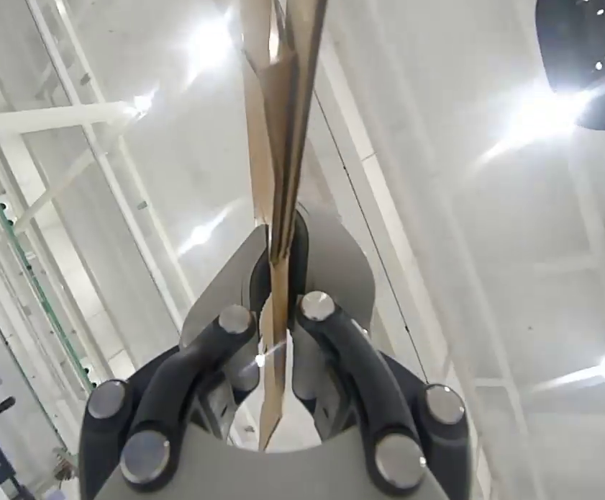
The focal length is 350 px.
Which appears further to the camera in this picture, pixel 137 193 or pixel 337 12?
pixel 137 193

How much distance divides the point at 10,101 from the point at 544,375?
9021mm

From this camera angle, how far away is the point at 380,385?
75 millimetres

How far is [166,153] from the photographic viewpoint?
473.9cm

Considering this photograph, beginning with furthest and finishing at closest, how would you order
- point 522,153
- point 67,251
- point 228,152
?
point 67,251
point 228,152
point 522,153

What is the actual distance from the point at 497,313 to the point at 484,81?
2.822 m

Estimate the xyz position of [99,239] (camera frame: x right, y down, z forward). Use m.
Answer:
(-3.410, -0.163, 5.575)

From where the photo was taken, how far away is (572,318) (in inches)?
172.68

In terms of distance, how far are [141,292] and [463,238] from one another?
4.920 meters

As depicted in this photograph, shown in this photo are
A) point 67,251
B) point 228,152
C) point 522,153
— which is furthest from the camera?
point 67,251

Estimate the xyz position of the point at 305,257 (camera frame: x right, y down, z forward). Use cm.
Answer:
(0.2, 0.2, 10.9)

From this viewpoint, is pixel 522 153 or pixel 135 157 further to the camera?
pixel 135 157

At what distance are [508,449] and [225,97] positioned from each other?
6.270 m

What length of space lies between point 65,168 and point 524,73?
636.7 centimetres

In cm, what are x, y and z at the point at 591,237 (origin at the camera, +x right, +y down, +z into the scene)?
(308.6, -14.0, 388.0)

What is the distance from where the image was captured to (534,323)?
15.016 feet

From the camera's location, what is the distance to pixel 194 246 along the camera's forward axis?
16.928 ft

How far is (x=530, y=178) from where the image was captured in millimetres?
3817

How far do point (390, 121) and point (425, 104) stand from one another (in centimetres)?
40.8

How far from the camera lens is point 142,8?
13.175 ft

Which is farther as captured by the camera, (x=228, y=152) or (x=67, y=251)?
(x=67, y=251)

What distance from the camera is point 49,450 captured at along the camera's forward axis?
563.4 centimetres

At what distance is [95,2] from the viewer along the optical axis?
13.653 ft
